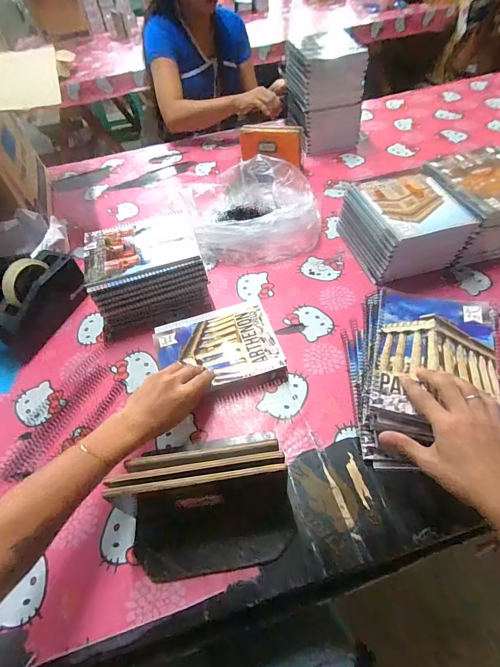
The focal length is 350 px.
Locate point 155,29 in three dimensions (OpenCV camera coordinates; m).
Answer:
(-0.290, -0.934, 1.063)

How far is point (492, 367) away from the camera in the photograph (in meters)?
0.441

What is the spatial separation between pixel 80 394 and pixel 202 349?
0.708 feet

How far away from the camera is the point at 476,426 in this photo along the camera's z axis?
0.365m

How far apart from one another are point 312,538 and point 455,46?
2.659 metres

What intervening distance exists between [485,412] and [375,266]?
35.5 centimetres

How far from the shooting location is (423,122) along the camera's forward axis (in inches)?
42.89

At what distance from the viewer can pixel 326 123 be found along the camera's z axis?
0.953 meters

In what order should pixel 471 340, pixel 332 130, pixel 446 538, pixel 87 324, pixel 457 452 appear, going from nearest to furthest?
pixel 457 452, pixel 446 538, pixel 471 340, pixel 87 324, pixel 332 130

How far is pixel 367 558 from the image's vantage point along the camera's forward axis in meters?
0.409

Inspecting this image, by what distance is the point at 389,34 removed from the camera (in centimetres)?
197.2

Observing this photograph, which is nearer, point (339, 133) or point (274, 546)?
point (274, 546)

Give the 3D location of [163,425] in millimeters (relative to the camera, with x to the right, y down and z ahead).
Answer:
(-114, 121, 455)

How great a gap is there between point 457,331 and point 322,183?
0.592 m

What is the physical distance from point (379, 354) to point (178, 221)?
17.45 inches

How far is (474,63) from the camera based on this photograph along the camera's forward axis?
189.0 cm

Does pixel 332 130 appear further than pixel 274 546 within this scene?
Yes

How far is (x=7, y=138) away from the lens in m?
0.841

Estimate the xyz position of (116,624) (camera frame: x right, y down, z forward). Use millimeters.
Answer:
(-151, 329, 392)

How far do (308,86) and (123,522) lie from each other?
1.028 metres

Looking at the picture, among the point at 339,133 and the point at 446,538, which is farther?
the point at 339,133

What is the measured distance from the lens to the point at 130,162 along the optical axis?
3.590 ft

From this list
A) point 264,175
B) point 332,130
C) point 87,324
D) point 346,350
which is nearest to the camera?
point 346,350
